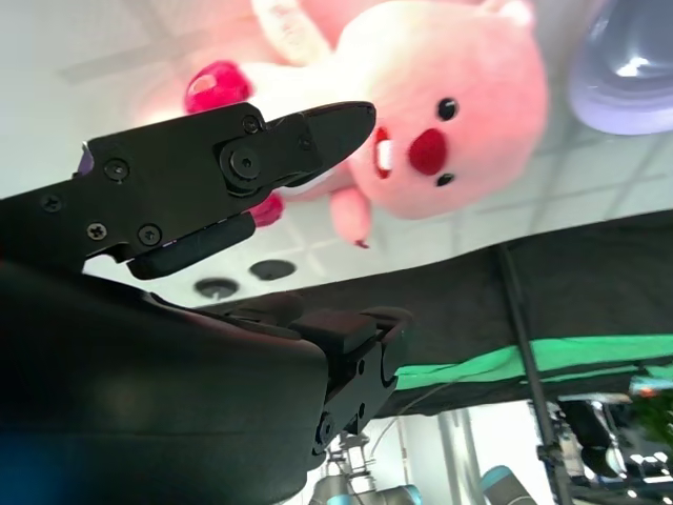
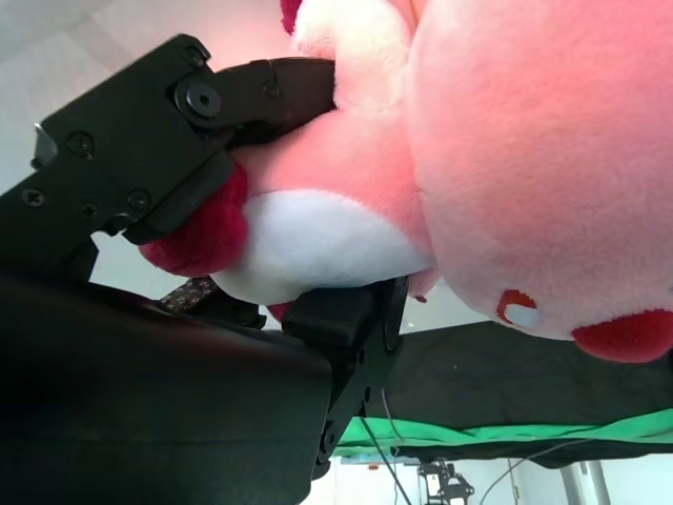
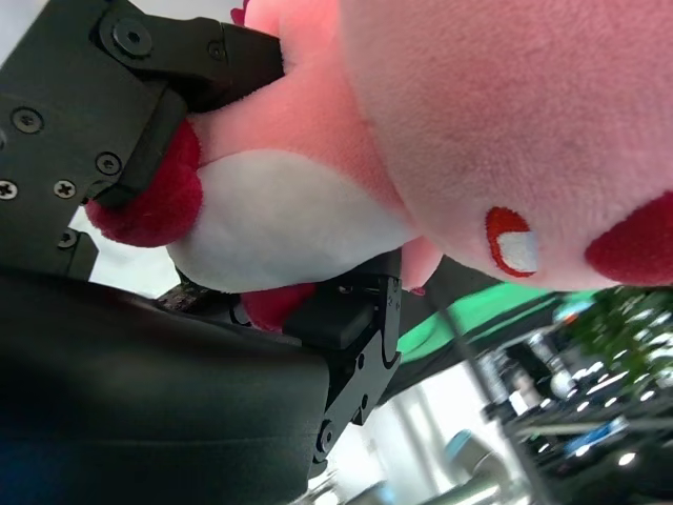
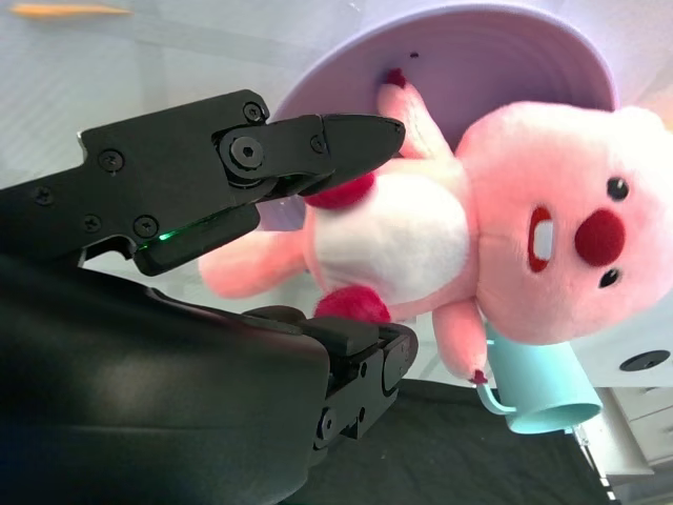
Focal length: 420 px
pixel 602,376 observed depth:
52.3 centimetres
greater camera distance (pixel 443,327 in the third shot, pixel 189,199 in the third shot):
Pixel 443,327 in the third shot
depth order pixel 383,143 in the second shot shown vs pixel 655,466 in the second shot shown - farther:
Pixel 655,466 in the second shot shown
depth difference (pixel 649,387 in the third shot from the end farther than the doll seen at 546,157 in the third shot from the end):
44.0 centimetres
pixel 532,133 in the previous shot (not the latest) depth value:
6.3 centimetres
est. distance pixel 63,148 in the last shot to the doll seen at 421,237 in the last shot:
20.5 centimetres
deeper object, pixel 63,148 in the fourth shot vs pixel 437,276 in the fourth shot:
Pixel 63,148 in the fourth shot
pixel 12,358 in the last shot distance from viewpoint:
5.0 centimetres
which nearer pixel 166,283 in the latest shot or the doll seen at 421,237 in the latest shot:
The doll seen at 421,237 in the latest shot
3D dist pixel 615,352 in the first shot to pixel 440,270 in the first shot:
34.5 centimetres
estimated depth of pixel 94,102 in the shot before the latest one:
6.5 centimetres
